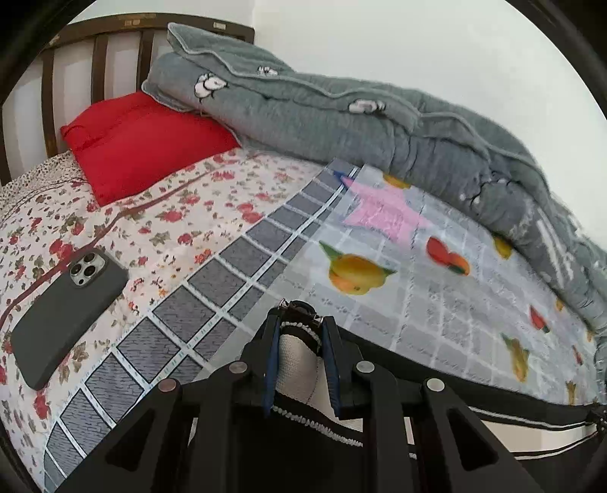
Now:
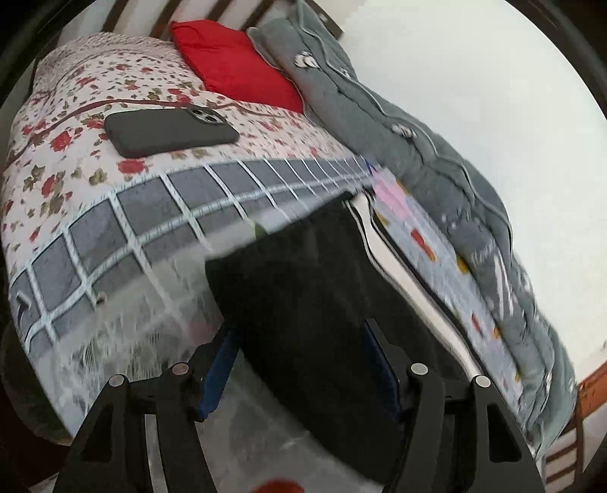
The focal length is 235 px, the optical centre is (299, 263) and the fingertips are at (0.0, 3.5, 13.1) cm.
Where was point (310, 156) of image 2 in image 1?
[239, 229]
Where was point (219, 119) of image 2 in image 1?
[102, 260]
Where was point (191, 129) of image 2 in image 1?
[67, 315]
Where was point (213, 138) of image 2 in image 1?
[91, 310]
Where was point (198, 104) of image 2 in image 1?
[82, 246]
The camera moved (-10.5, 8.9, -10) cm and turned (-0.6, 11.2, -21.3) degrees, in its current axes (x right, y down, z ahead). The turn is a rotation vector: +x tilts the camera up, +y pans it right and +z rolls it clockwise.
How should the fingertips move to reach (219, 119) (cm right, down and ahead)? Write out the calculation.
Match in image 1: (102, 260)
Lens distortion: too large to triangulate
Estimated depth ≈ 21.3 cm
Right of the camera ≈ -8.8 cm
Down from the camera ≈ -16.0 cm
From the fingertips = (right, down, depth) - fingertips = (-8.8, -16.0, 21.3) - (0.0, 3.5, 13.1) = (-8.8, -19.5, 8.2) cm
Between the fingers? no
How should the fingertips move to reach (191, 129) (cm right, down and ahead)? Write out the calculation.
Match in image 1: (67, 315)
Lens distortion: too large to triangulate
Estimated depth ≈ 17.0 cm
Right of the camera ≈ -9.7 cm
Down from the camera ≈ -12.1 cm
From the fingertips = (right, down, depth) - fingertips = (-9.7, -12.1, 17.0) - (0.0, 3.5, 13.1) = (-9.7, -15.6, 3.9) cm
Between the fingers? no
